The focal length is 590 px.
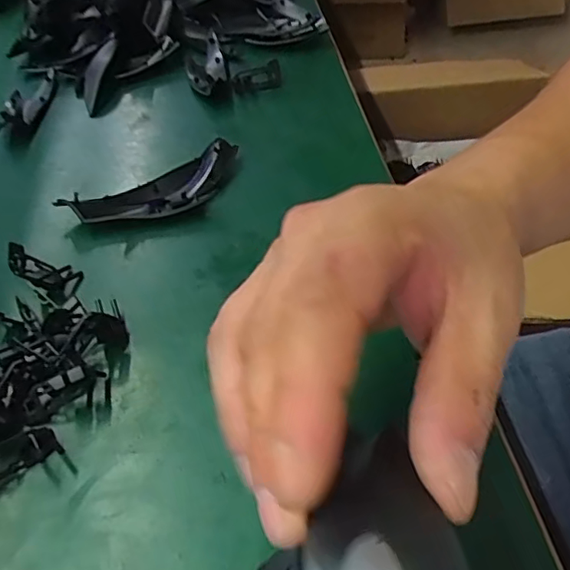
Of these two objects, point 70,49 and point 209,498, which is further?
point 70,49

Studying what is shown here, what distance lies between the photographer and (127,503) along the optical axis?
0.259 m

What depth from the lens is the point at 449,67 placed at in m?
1.059

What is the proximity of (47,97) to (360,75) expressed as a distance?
0.723 meters

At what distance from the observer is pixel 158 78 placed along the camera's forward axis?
0.500 meters

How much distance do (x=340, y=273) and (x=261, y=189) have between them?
257 mm

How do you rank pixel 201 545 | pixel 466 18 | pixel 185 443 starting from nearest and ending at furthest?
pixel 201 545, pixel 185 443, pixel 466 18

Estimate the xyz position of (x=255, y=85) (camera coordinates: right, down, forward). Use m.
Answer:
(-0.025, -0.164, 0.485)

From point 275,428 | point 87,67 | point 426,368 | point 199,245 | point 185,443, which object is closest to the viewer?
point 275,428

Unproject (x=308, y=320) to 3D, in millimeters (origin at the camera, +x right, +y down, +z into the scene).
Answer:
(6, 9, 148)

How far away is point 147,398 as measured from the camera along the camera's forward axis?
0.969 feet

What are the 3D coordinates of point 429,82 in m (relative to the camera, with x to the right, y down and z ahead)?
(0.256, -0.359, 1.043)

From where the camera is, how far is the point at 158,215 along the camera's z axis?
1.241 feet

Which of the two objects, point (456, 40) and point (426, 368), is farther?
point (456, 40)

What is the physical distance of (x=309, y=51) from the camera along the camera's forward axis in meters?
0.510

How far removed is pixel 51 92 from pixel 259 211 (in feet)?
0.758

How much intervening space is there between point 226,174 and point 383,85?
721 millimetres

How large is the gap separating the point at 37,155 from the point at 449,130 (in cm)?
81.5

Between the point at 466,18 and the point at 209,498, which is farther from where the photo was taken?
the point at 466,18

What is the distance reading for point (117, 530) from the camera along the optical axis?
252 mm

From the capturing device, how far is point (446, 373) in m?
0.173

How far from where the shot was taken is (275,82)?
490 mm

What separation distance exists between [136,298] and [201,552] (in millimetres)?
152
